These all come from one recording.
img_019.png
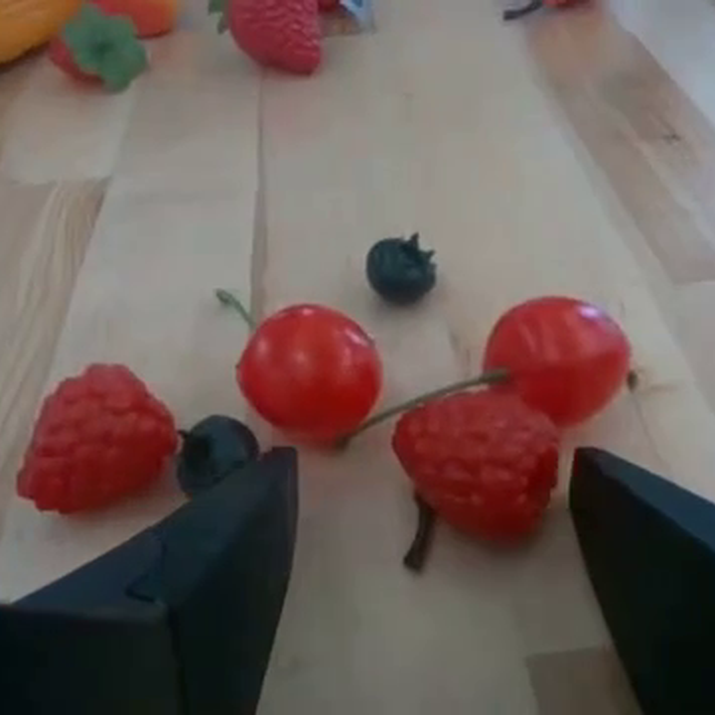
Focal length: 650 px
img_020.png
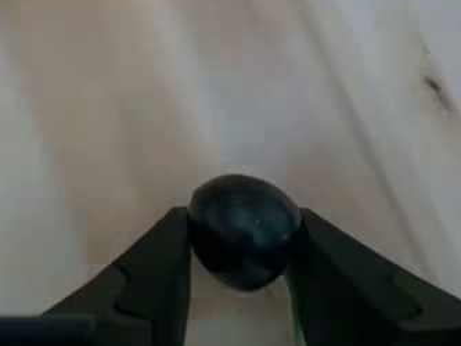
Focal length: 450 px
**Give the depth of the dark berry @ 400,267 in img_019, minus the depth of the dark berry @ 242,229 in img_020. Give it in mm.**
51

